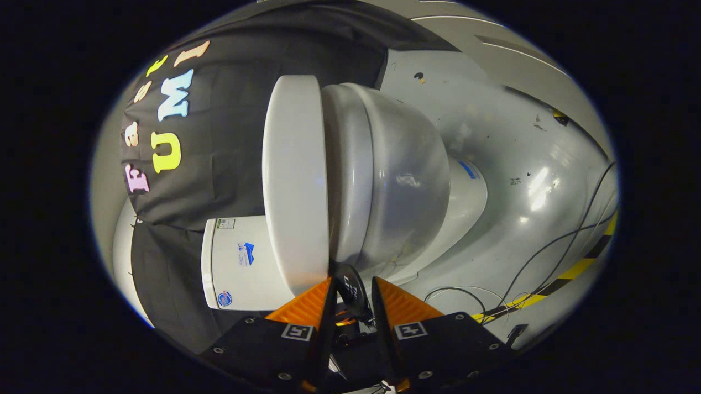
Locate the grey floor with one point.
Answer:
(528,163)

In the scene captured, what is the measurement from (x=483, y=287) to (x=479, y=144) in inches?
13.96

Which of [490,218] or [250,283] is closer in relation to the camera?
[490,218]

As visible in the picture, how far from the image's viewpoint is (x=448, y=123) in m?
0.387

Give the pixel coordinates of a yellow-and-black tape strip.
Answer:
(573,271)

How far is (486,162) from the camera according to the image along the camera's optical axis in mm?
295

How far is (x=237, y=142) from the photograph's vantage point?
79.5 centimetres

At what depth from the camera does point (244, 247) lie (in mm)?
420

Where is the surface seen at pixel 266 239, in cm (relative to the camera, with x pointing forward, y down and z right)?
(45.9, 13.5, -23.7)

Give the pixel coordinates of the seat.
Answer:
(351,169)

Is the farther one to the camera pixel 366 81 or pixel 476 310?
pixel 366 81

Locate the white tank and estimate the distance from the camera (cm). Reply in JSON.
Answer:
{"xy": [241, 263], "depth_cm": 38.4}

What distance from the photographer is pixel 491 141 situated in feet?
0.919

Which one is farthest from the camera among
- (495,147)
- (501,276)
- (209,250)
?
(209,250)

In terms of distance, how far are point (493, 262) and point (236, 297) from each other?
584 mm

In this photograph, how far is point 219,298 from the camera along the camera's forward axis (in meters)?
0.288

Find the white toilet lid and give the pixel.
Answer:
[293,179]

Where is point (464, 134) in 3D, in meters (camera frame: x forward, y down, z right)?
(0.344, -0.176, 0.268)

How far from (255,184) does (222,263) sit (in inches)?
27.72

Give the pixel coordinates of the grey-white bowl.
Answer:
[407, 179]

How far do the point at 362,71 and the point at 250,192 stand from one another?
1.002m

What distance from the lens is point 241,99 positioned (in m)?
0.645

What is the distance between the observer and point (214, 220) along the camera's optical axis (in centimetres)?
44.8
